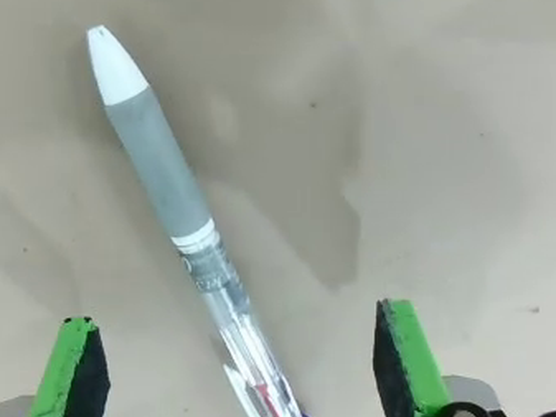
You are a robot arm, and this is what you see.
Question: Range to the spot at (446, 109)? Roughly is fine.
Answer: ~144 millimeters

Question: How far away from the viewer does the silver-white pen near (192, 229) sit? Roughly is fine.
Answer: ~140 millimeters

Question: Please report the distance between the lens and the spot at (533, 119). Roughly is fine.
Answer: ~149 millimeters

